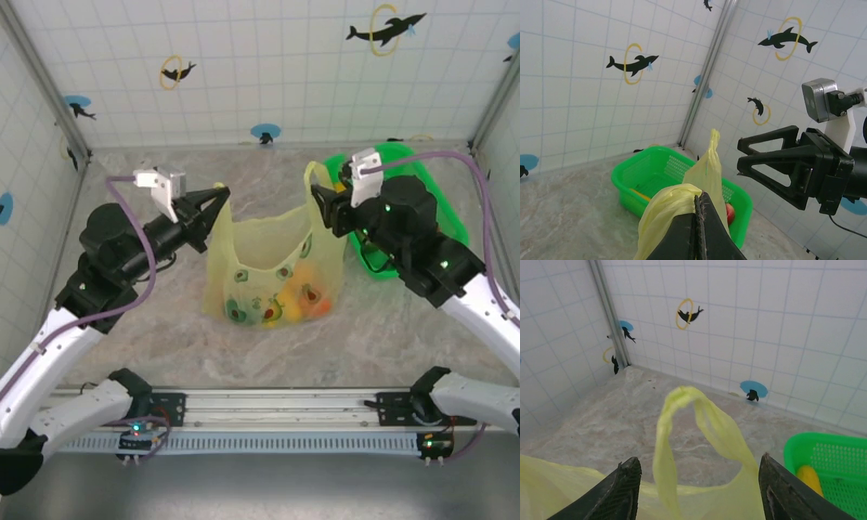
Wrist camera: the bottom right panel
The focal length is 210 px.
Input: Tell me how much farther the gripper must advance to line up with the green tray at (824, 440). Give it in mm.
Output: 273
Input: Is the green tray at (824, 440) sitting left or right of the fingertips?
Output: right
